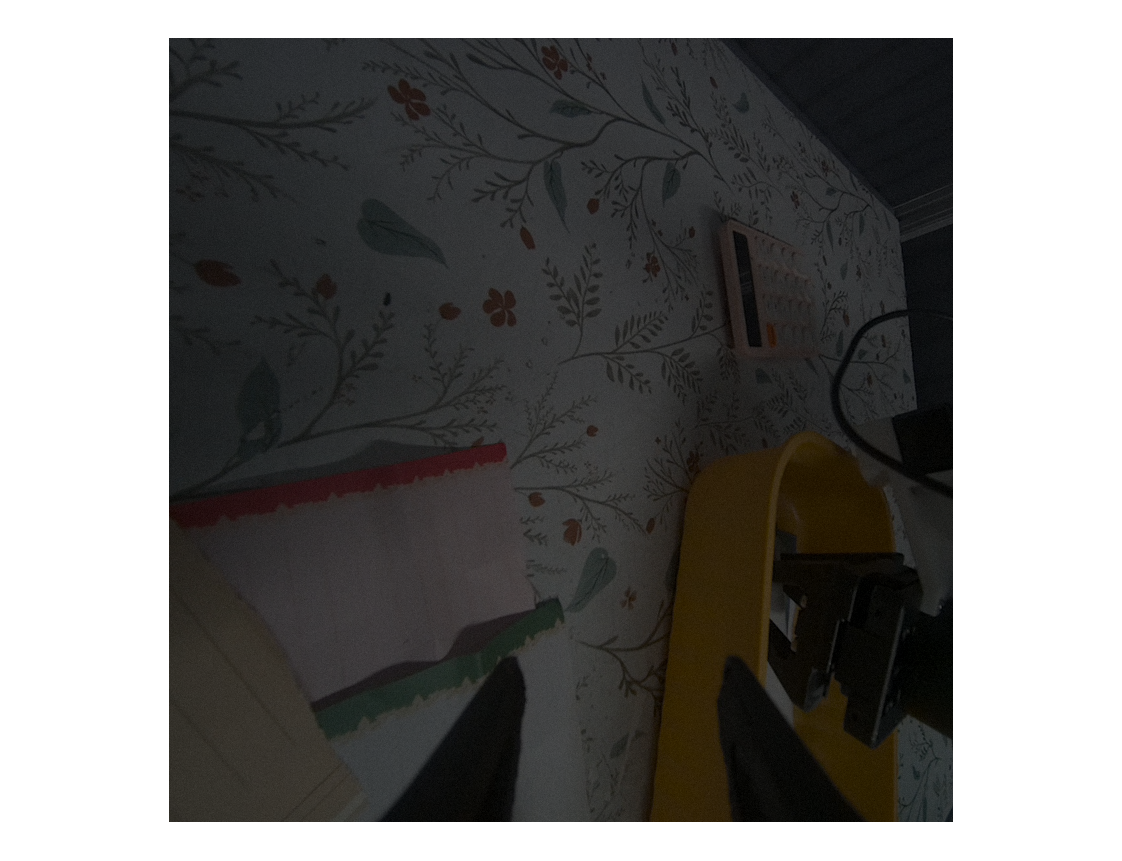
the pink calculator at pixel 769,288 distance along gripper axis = 10 inches
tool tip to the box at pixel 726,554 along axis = 4 inches
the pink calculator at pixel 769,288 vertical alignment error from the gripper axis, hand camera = up by 1 inch
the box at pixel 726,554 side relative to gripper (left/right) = right
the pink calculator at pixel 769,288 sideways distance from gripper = right by 4 inches
